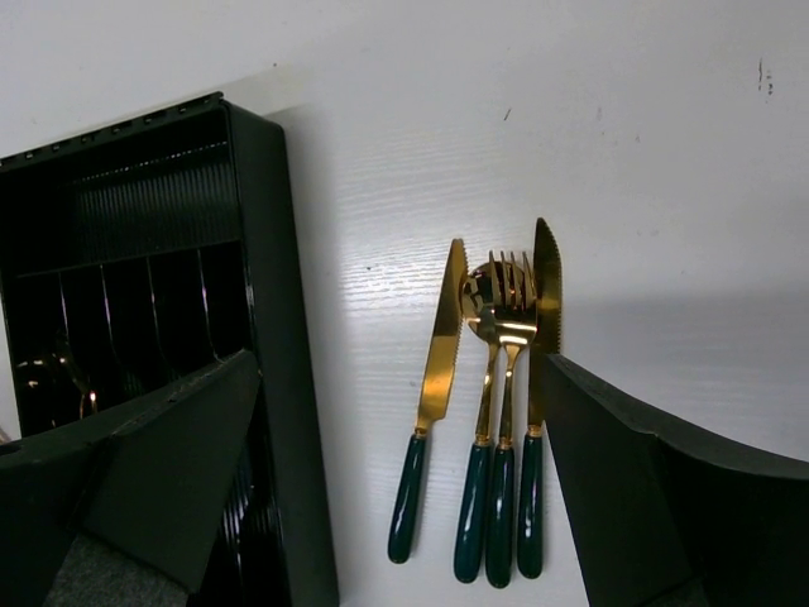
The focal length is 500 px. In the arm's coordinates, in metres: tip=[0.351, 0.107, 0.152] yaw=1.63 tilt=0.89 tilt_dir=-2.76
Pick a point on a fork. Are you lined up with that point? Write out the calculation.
Fork: at (515, 296)
Going straight down, the gripper lands at: (492, 325)
Gap right in the image ≈ 0.012 m
Gap up in the image ≈ 0.015 m
Image right, in the arm's axes = (cos(yaw), sin(yaw)) = (cos(1.63), sin(1.63)) = (-0.059, 0.998)
Image up, in the arm's axes = (-sin(yaw), cos(yaw)) = (-0.998, -0.059)
Move = gap right × image right + gap up × image up = 0.012 × (-0.059, 0.998) + 0.015 × (-0.998, -0.059) = (-0.016, 0.011) m
Goal = tip + move = (0.351, 0.107) + (-0.016, 0.011) = (0.335, 0.118) m
Length of the move = √((-0.016)² + 0.011²) = 0.019 m
Lined up (within 0.02 m)? 0.019 < 0.02, so yes
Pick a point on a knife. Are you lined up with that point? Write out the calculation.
Knife: at (439, 372)
Going straight down, the gripper lands at: (492, 325)
Gap right in the image ≈ -0.034 m
Gap up in the image ≈ -0.029 m
Image right, in the arm's axes = (cos(yaw), sin(yaw)) = (cos(1.63), sin(1.63)) = (-0.059, 0.998)
Image up, in the arm's axes = (-sin(yaw), cos(yaw)) = (-0.998, -0.059)
Move = gap right × image right + gap up × image up = -0.034 × (-0.059, 0.998) + (-0.029) × (-0.998, -0.059) = (0.031, -0.032) m
Goal = tip + move = (0.351, 0.107) + (0.031, -0.032) = (0.382, 0.075) m
Length of the move = √(0.031² + (-0.032)²) = 0.045 m
Lined up (within 0.02 m)? 0.045 ≥ 0.02, so no
